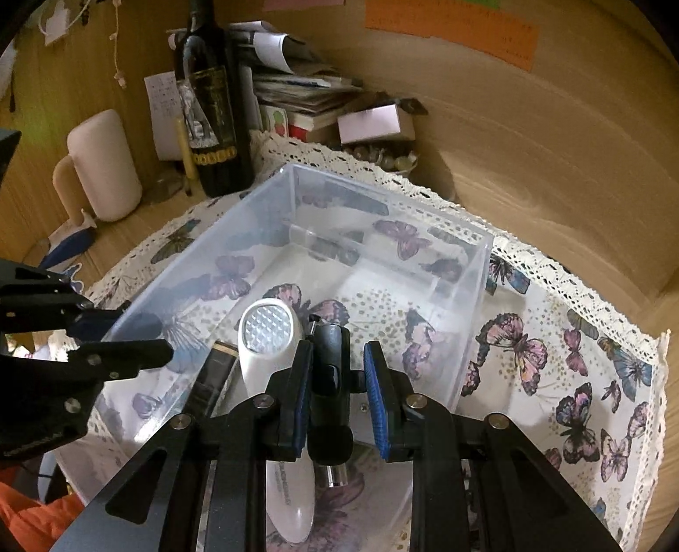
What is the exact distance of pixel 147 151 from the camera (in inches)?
12.21

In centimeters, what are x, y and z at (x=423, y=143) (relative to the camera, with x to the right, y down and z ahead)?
(10.8, -17.1, 30.8)

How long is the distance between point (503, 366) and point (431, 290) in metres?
0.088

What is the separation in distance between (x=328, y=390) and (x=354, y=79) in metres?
0.352

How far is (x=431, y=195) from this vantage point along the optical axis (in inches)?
9.98

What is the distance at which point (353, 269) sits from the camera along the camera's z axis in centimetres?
23.1

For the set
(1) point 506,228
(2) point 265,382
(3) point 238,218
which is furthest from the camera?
(1) point 506,228

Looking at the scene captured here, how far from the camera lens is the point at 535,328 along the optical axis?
0.201 meters

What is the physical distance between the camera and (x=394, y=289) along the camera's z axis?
0.221 metres

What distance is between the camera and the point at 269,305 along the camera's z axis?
16.2 centimetres

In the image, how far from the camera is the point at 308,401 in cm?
8.5

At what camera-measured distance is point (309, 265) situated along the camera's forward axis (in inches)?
9.09

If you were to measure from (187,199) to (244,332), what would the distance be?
0.254m

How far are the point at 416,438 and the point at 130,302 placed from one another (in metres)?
0.243

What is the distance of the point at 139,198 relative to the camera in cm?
30.1

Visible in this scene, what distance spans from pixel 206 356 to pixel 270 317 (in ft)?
0.213

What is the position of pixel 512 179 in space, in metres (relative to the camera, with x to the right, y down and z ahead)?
(0.210, -0.119, 0.267)

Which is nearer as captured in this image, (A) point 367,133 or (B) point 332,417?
(B) point 332,417

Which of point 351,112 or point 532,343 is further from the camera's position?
point 351,112

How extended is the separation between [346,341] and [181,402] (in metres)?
0.129

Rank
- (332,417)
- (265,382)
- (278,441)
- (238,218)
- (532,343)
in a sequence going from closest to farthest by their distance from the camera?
(278,441) → (332,417) → (265,382) → (238,218) → (532,343)

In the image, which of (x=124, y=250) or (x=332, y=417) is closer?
(x=332, y=417)

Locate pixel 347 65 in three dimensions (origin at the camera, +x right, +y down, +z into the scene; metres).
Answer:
(0.012, -0.281, 0.283)
